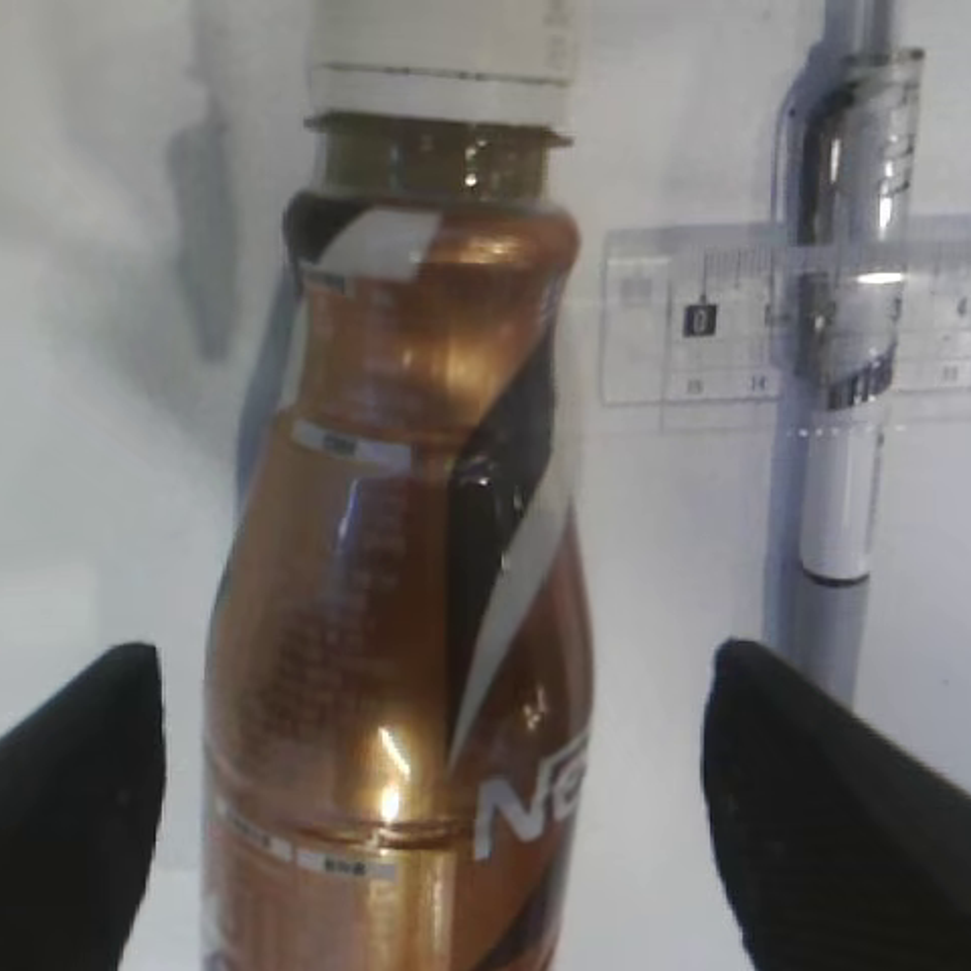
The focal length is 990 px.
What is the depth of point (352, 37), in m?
0.11
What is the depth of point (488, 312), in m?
0.12
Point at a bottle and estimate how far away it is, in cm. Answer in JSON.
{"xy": [399, 707], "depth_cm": 12.4}
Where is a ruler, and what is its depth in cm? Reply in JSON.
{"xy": [704, 318], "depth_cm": 16.1}
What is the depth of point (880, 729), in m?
0.20
